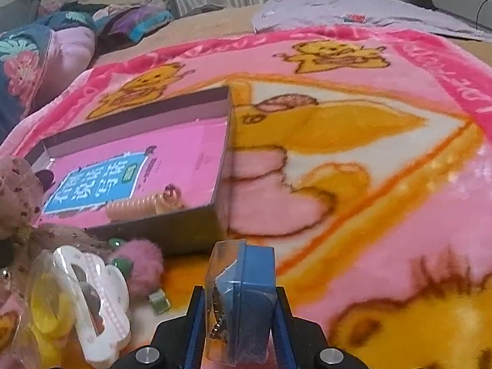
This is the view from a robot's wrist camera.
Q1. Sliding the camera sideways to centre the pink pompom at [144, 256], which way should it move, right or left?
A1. left

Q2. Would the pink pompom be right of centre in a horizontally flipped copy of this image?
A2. yes

